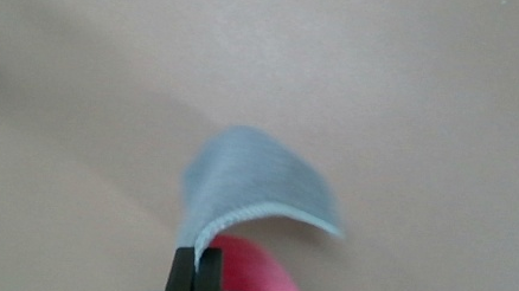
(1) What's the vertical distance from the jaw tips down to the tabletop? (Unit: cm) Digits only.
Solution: 29.1
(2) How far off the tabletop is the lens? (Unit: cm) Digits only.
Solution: 45.7
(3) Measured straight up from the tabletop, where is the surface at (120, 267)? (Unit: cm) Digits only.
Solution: 0.0
